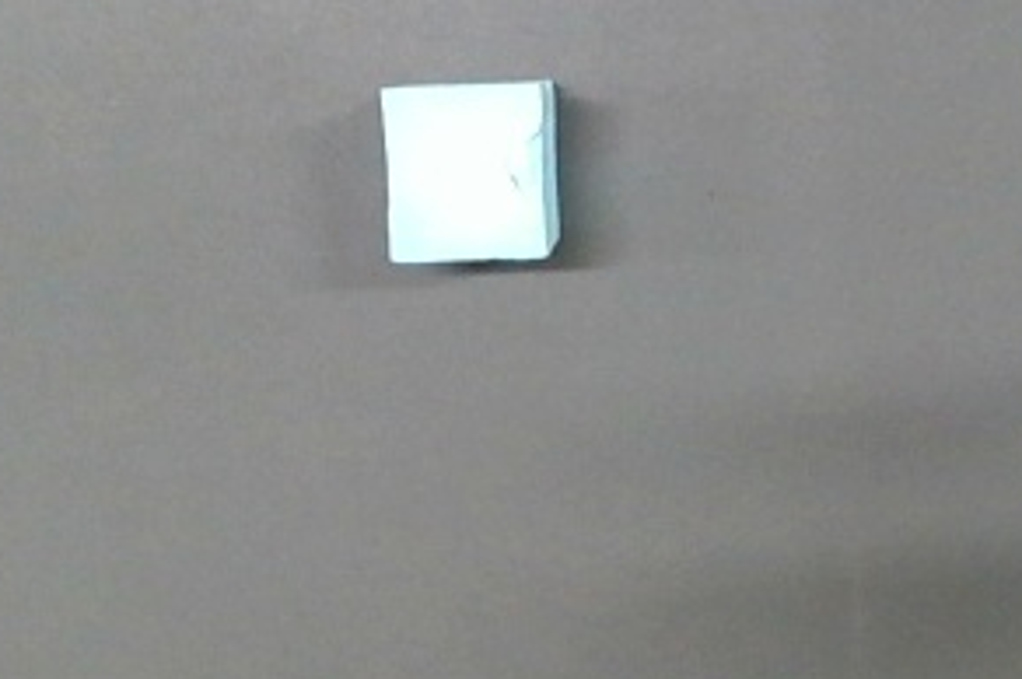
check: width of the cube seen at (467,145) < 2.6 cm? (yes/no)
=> No.
